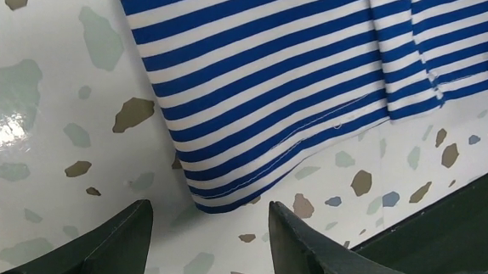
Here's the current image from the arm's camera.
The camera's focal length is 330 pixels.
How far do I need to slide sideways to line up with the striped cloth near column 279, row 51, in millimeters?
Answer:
right by 30 mm
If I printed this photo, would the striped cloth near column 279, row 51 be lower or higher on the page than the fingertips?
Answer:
higher
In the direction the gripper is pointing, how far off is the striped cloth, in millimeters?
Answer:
around 40 mm
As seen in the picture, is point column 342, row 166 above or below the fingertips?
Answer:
above
